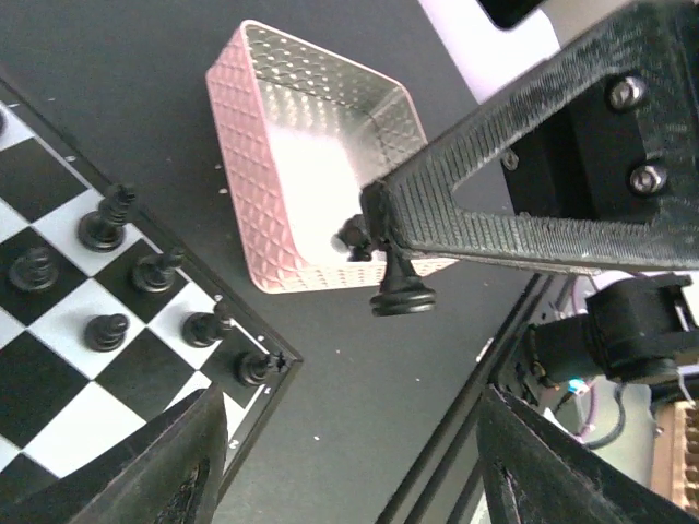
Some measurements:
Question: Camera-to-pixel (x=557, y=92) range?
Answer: 9.6 centimetres.

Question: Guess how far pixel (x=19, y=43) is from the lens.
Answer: 21.9 centimetres.

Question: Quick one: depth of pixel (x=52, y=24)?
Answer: 23.5 centimetres.

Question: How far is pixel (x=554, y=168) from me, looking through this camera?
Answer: 12.7 centimetres.

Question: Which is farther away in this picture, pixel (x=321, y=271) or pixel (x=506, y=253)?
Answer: Pixel (x=321, y=271).

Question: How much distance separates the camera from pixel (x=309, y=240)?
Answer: 30.6 centimetres.

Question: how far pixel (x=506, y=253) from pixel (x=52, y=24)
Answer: 27.5 centimetres.

